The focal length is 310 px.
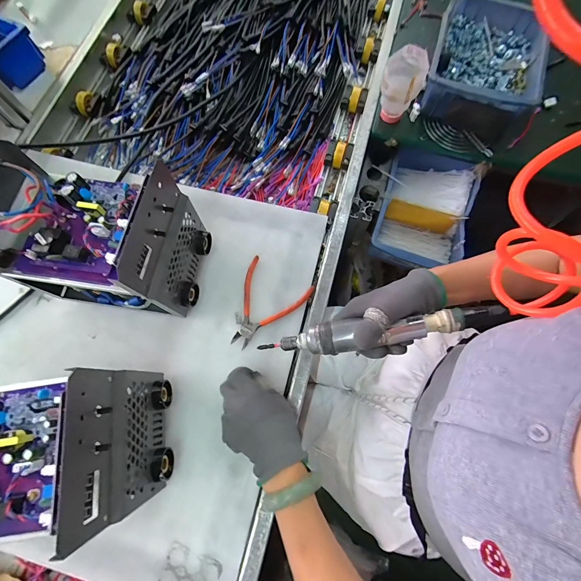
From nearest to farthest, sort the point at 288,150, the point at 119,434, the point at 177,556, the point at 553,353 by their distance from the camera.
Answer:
the point at 553,353
the point at 119,434
the point at 177,556
the point at 288,150

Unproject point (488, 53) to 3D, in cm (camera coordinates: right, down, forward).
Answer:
(37.2, -44.4, 57.3)

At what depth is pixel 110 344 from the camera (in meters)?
0.478

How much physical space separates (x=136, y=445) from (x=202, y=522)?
15.0cm

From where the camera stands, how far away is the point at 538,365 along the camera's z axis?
0.755 feet

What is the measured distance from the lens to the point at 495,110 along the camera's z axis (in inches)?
20.36

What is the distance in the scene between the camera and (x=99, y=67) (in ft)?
2.224

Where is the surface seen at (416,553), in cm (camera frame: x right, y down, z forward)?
(17.9, 37.2, 43.2)

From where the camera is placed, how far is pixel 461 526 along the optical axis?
0.227 meters

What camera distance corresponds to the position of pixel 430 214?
1.907 ft

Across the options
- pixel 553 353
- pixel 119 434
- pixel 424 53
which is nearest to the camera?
pixel 553 353

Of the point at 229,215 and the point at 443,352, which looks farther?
the point at 229,215

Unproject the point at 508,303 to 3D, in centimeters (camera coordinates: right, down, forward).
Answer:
(21.0, 1.2, 29.4)

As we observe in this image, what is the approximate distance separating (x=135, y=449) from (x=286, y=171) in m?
0.534

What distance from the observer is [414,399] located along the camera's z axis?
0.424 m

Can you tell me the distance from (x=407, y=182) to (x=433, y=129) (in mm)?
101

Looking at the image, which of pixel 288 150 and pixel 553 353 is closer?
pixel 553 353

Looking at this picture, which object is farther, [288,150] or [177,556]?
[288,150]

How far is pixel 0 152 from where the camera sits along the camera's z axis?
363 millimetres

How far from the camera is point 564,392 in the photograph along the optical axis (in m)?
0.210

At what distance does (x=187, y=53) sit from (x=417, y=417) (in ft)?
2.826

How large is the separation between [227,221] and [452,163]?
0.458 m

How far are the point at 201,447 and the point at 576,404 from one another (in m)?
0.412
